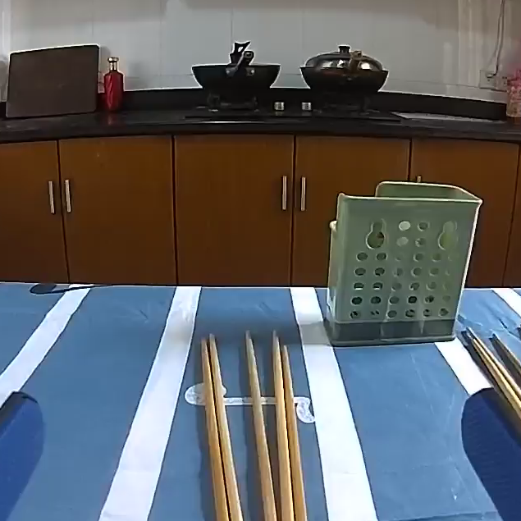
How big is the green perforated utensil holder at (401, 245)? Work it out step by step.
Actual size ~ 16.0 cm
Edges: (400, 342), (407, 182)
Apparent size = sqrt((407 - 400)**2 + (342 - 182)**2) = 160 px
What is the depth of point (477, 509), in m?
0.265
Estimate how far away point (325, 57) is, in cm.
174.2
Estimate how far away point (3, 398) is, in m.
0.369
